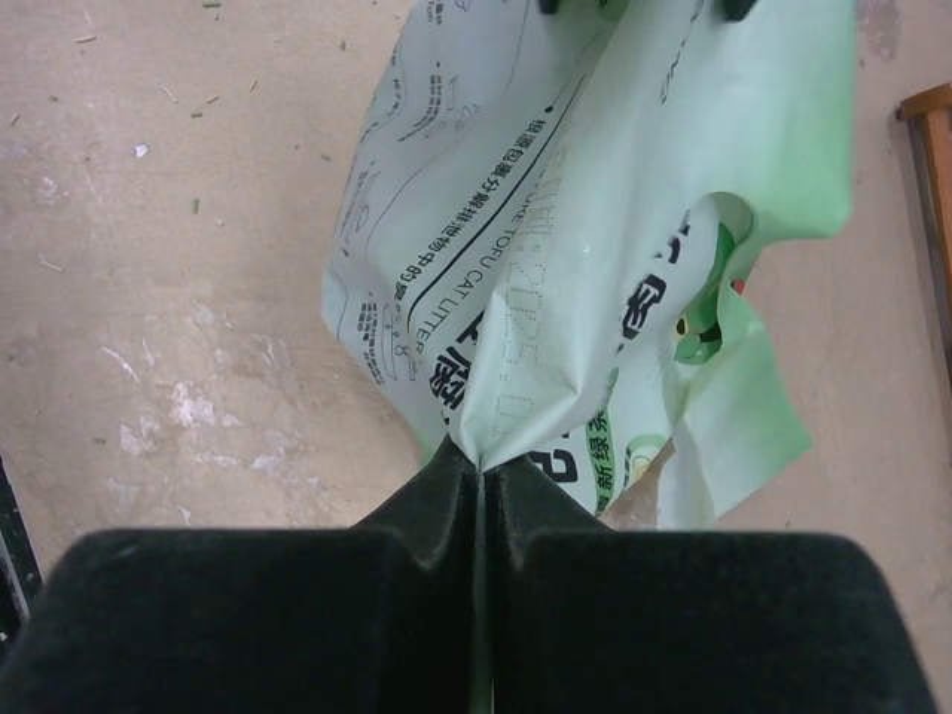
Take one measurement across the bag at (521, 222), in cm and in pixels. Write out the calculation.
Actual size ~ 14.1 cm
Edges: (345, 192), (753, 263)
Size in pixels = sqrt((753 - 345)**2 + (263 - 192)**2) = 414 px
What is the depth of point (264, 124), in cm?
28.4
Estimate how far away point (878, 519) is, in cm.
36.4
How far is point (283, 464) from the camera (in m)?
0.295
